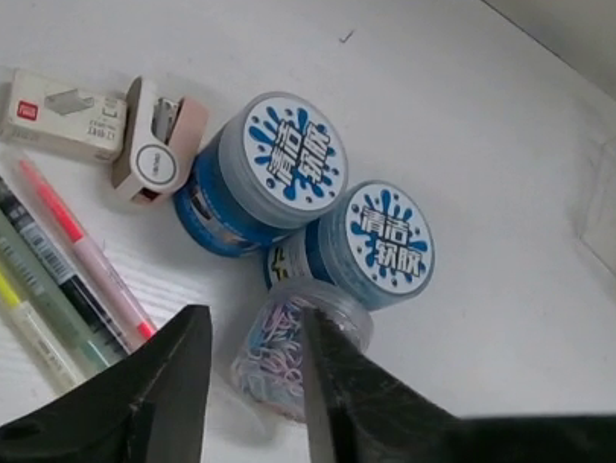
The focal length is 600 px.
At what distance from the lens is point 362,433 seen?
0.069 m

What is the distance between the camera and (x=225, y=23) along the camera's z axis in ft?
1.235

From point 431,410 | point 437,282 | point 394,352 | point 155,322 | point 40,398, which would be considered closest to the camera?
point 431,410

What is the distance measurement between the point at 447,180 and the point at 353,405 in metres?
0.400

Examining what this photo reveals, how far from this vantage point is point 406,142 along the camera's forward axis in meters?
0.449

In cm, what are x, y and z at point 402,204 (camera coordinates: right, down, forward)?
(4.9, -1.4, 31.5)

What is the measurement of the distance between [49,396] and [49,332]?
0.089 ft

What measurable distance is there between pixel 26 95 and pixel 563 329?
1.429 feet

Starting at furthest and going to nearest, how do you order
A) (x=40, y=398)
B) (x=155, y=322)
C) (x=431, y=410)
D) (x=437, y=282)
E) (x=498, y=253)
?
1. (x=498, y=253)
2. (x=437, y=282)
3. (x=155, y=322)
4. (x=40, y=398)
5. (x=431, y=410)

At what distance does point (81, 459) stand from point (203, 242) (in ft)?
0.831

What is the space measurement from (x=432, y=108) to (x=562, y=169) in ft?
0.588

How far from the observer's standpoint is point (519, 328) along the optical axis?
0.463 meters

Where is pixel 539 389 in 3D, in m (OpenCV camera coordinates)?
(0.175, 0.120, 0.455)

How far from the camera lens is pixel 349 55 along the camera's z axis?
0.441 m

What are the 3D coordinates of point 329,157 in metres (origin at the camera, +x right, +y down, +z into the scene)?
(0.010, -0.036, 0.293)

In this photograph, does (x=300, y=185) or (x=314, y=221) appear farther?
(x=314, y=221)

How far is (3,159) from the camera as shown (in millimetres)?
265

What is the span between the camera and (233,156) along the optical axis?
267 millimetres

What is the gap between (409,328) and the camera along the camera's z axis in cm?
39.1

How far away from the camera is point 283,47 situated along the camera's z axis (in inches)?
15.81

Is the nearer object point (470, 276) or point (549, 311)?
point (470, 276)

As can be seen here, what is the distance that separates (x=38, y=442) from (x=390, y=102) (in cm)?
41.6
